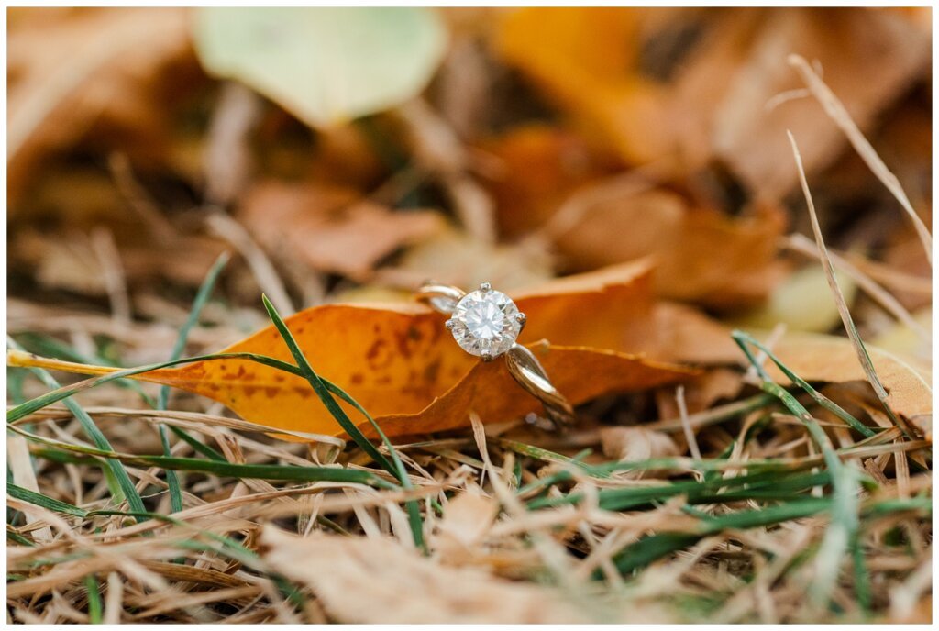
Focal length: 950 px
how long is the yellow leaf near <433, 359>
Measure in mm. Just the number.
66

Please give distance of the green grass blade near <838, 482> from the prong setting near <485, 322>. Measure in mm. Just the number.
36

